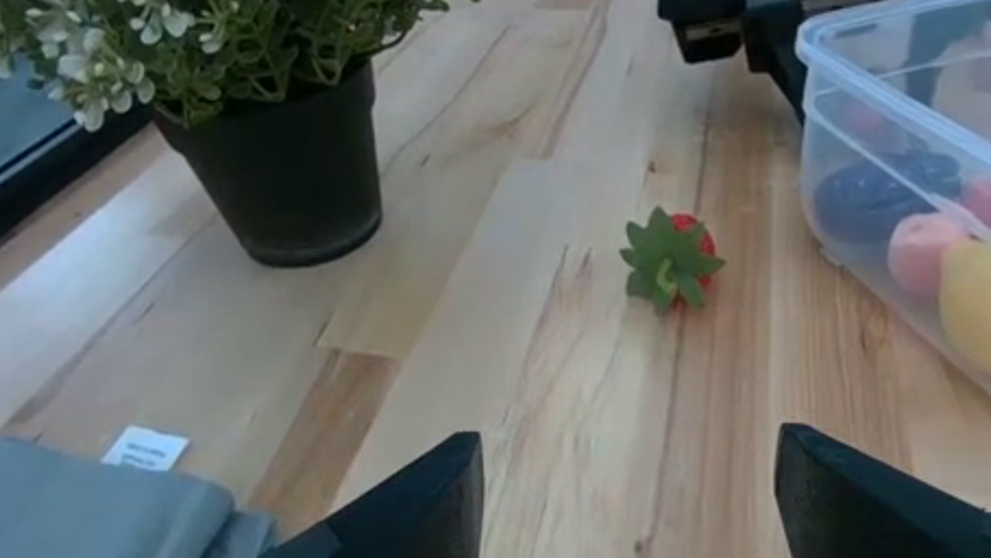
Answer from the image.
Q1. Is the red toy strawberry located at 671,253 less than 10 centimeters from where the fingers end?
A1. Nope.

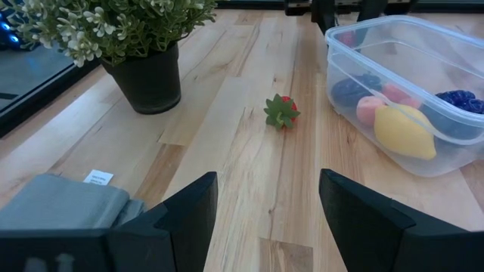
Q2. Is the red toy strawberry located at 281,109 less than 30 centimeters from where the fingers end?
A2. Yep.

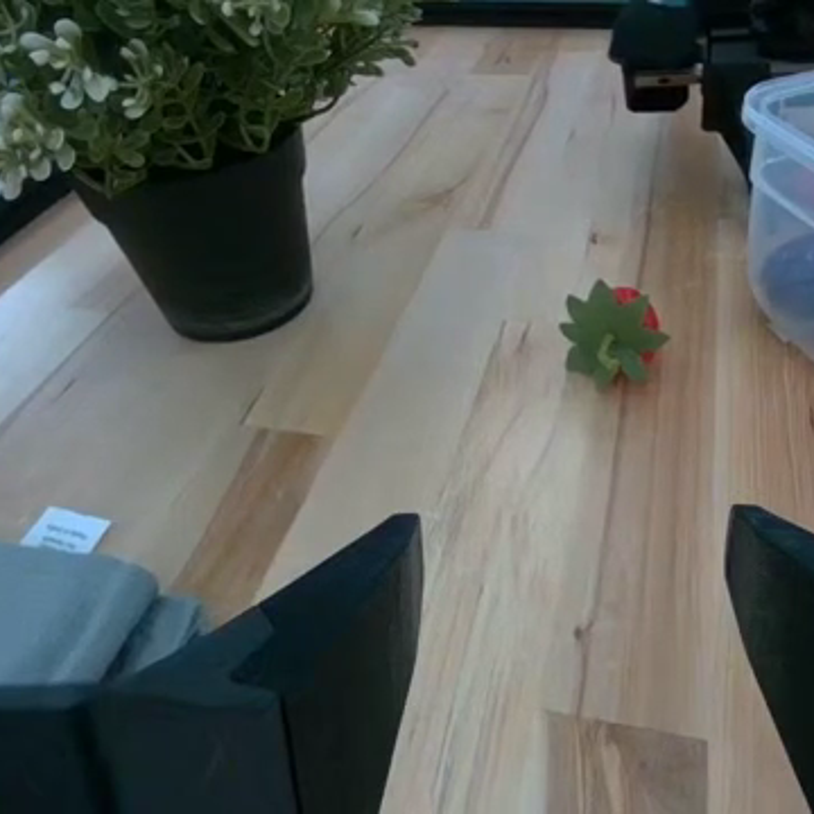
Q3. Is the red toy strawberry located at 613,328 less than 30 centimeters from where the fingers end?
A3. Yep.

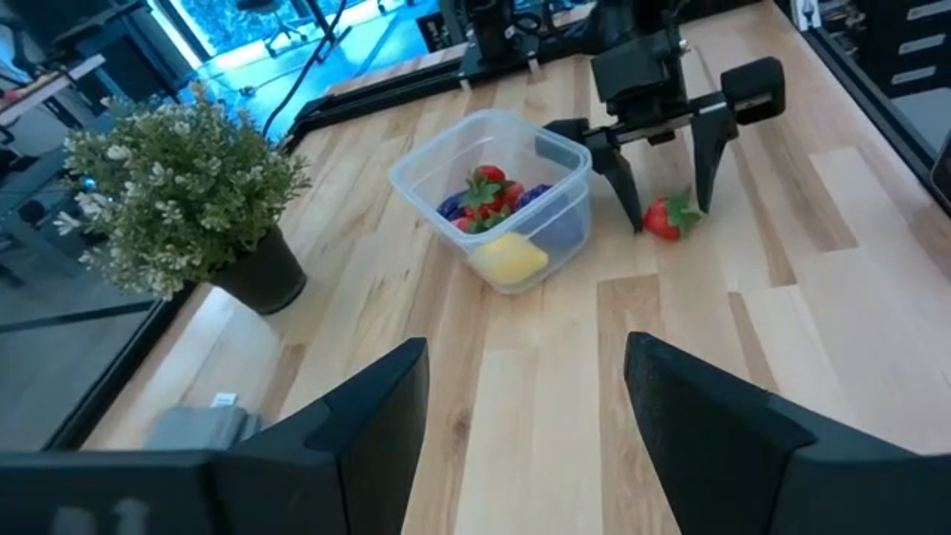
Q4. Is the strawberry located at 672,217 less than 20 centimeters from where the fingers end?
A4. Nope.

